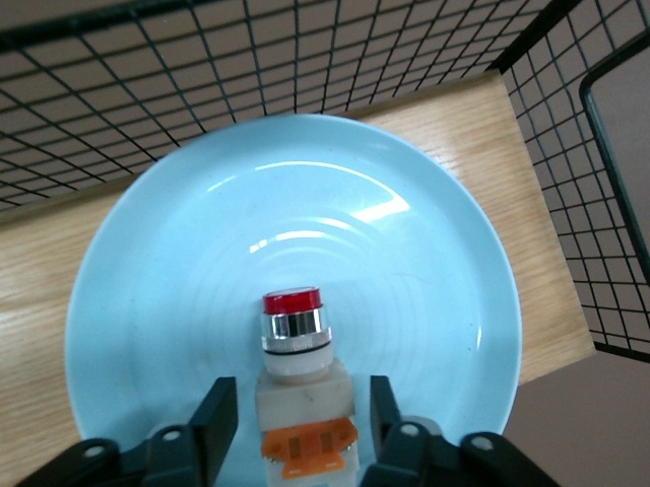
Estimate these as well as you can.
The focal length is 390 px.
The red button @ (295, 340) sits 6.7 in from the camera.
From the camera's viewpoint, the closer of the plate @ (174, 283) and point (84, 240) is the plate @ (174, 283).
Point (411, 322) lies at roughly 8.2 in from the camera.
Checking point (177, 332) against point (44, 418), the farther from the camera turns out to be point (44, 418).
